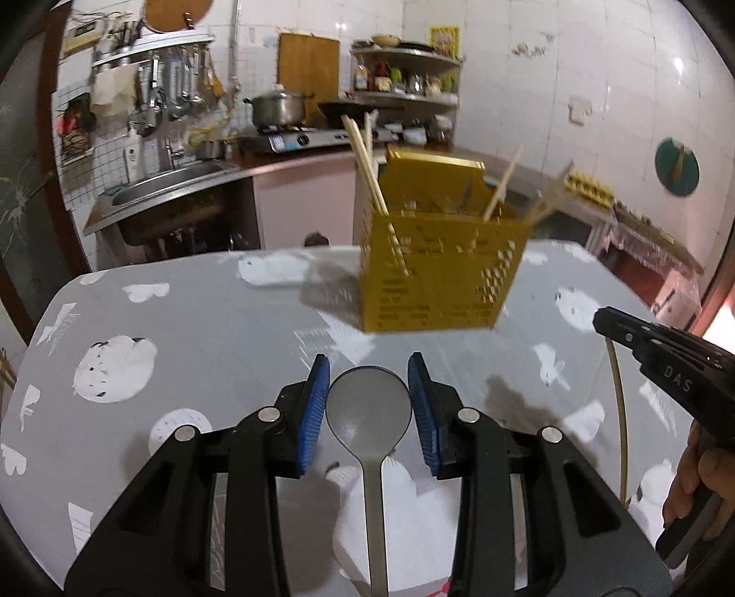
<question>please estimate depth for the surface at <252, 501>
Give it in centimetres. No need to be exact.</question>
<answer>About 4 cm.</answer>
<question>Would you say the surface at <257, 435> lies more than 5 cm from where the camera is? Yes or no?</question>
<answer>Yes</answer>
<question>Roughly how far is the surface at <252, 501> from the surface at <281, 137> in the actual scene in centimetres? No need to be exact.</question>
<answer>They're about 113 cm apart.</answer>
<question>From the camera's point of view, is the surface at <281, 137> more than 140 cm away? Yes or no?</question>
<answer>No</answer>
